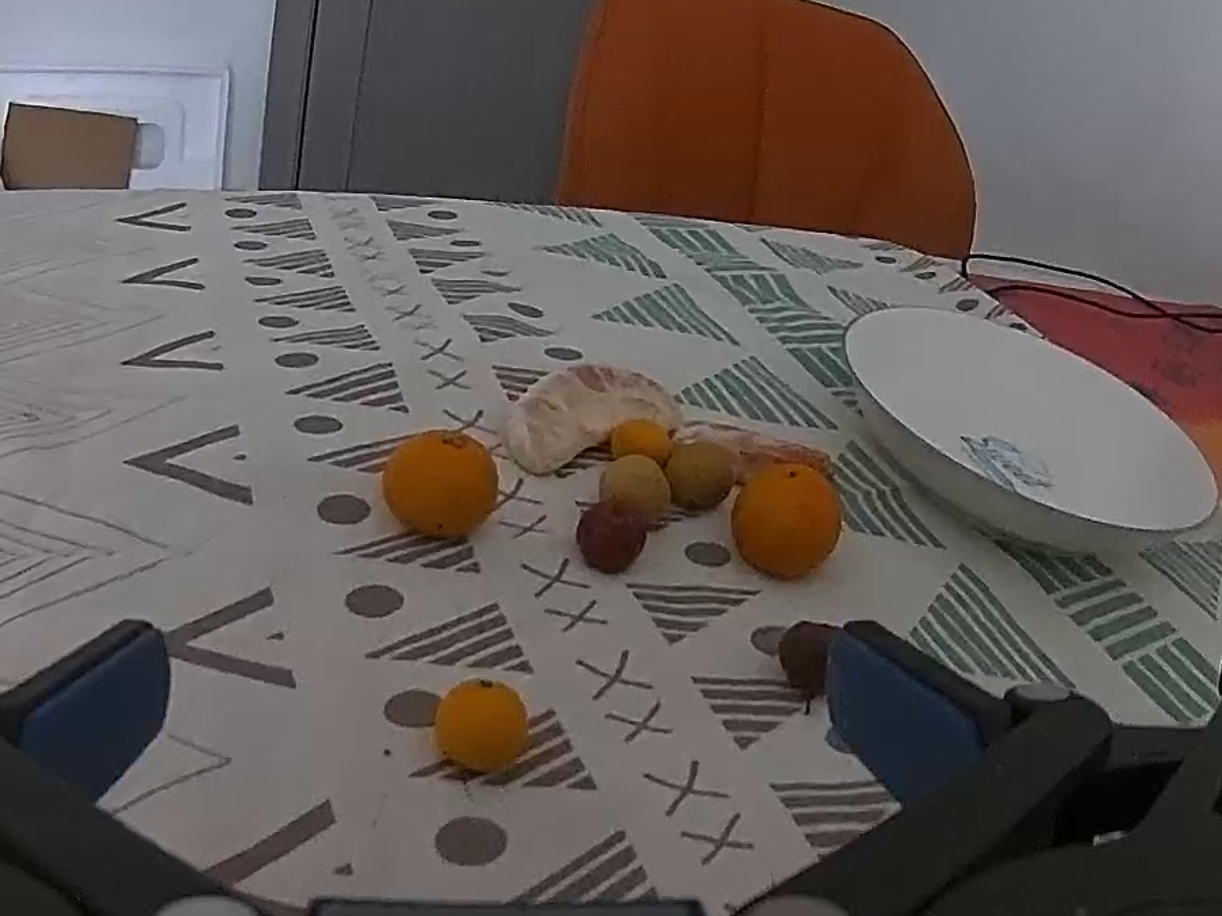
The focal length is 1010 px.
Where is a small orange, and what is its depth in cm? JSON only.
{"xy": [786, 516], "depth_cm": 34.3}
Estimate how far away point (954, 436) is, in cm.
46.4
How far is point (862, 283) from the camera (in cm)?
64.2
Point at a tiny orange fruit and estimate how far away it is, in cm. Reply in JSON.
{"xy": [479, 729], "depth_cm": 25.0}
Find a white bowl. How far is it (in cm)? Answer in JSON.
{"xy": [1035, 443], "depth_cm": 47.2}
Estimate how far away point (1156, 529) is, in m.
0.35
